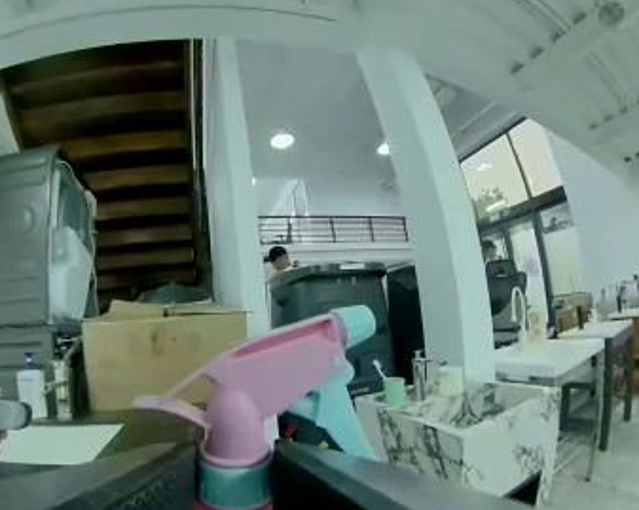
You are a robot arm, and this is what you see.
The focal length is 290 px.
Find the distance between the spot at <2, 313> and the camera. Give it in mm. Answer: 679 mm
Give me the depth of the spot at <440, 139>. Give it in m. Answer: 1.433 m
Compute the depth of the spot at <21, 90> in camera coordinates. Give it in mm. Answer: 1051 mm
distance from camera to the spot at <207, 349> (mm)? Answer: 774 mm
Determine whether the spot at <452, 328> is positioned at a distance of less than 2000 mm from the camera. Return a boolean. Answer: True
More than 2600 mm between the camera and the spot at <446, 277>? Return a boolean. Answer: False
